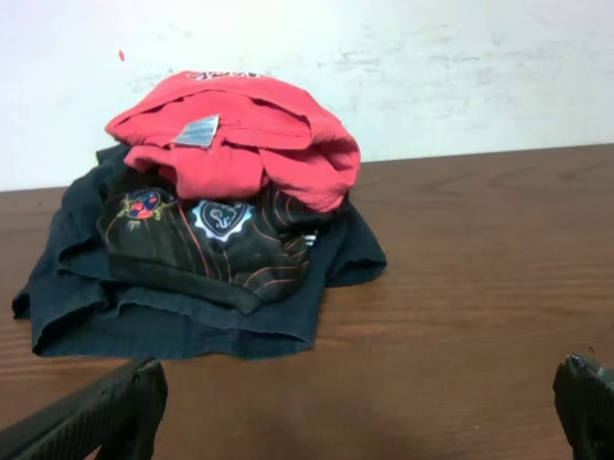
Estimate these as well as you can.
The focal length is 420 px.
left or right of the gripper, the black garment near column 219, row 251? Tell me briefly.
Answer: Left, no doubt.
Could you estimate how far the black cloth near column 96, row 314 is from the fingertips of the gripper? Tell me briefly.
Answer: 30.8 centimeters away.
What's the distance from my viewpoint to the black garment near column 219, row 251? Tell me briefly.
Answer: 31.5 centimeters or so.
